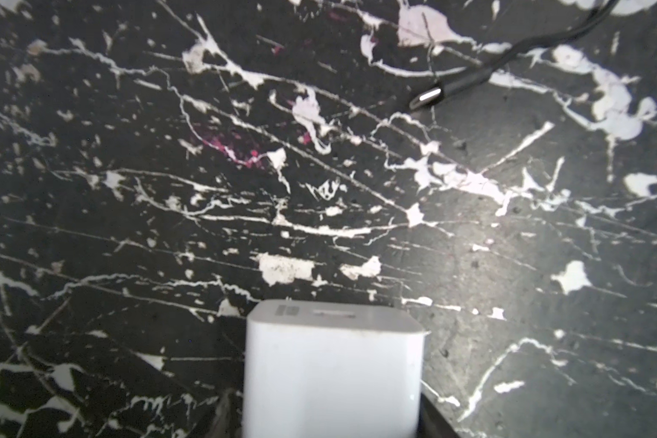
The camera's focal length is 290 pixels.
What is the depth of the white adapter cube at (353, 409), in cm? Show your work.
Actual size ≈ 4.7 cm
Edges: (243, 403), (418, 413)
Size in the image = sqrt((418 - 243)^2 + (413 - 403)^2) = 175 px
Distance from the camera = focal length * actual size / size in the image = 290 * 4.7 / 175 = 7.8 cm
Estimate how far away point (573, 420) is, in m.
0.11
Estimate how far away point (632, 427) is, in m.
0.11
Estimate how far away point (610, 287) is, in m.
0.10
